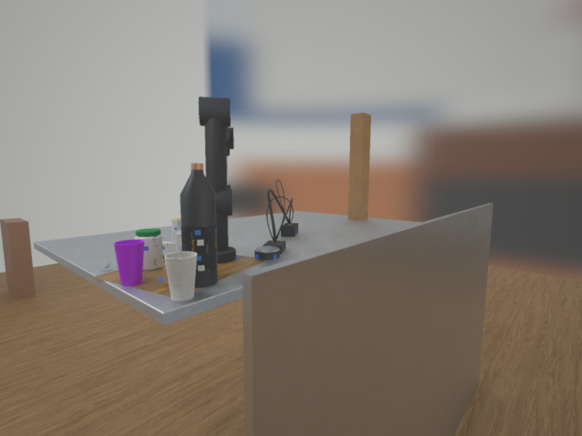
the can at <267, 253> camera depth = 42.4 inches
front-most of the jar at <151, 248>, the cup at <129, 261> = The cup
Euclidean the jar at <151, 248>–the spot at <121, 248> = 5.9 inches
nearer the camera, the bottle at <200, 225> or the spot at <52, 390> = The bottle at <200, 225>
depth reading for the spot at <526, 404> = 68.8 inches
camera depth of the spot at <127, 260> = 32.2 inches
